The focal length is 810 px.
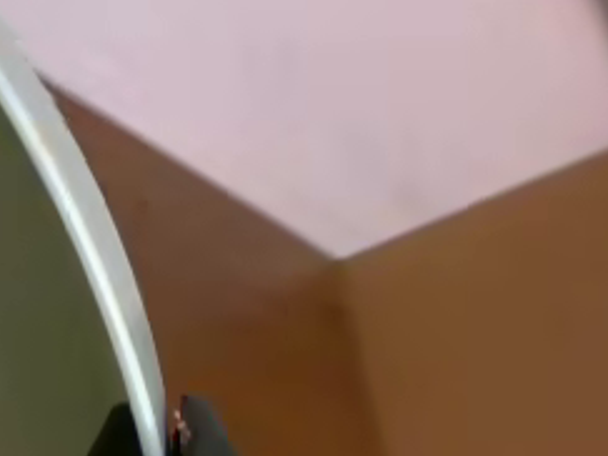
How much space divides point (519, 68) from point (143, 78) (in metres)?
0.339

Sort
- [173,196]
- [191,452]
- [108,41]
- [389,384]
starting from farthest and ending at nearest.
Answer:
1. [389,384]
2. [173,196]
3. [108,41]
4. [191,452]

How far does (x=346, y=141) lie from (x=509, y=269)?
0.254 meters

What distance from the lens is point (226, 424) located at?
64.9cm

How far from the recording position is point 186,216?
0.725 metres

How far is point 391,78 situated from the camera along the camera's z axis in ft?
2.339

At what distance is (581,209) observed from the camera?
0.908 m

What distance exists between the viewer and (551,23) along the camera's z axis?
716mm

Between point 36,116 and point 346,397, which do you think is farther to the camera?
point 346,397

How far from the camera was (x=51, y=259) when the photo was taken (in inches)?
4.39

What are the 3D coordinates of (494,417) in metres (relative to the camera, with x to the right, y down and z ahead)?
(0.183, 0.187, 0.883)

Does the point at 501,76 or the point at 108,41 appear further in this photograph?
the point at 501,76

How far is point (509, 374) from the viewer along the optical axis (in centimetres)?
89.0

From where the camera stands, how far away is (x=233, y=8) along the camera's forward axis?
1.909 feet

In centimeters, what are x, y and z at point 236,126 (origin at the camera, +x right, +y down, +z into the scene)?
(-6.1, -8.9, 71.4)

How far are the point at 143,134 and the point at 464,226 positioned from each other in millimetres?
416

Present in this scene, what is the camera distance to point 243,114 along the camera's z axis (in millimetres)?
698

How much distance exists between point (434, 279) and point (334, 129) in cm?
27.1

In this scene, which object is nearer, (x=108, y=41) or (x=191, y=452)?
(x=191, y=452)

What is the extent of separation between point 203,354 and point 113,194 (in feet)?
0.485

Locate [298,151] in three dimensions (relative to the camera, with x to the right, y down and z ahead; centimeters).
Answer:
(-0.8, -7.2, 77.3)

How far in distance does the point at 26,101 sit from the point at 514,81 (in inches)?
28.41

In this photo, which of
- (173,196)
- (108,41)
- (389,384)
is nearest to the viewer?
(108,41)
